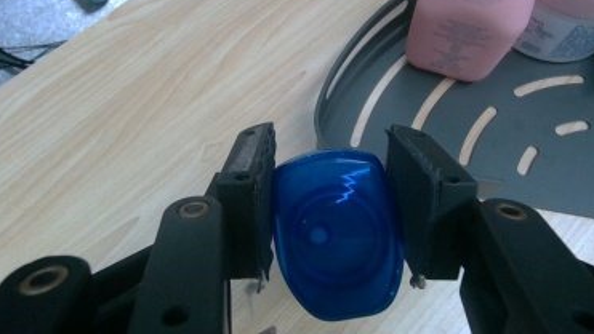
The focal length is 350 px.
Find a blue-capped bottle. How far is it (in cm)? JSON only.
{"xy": [337, 242], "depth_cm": 8.9}
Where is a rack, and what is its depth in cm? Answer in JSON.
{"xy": [569, 167], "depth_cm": 24.7}
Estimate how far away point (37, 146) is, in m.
0.294
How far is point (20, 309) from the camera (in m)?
0.049
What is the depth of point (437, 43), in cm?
24.7
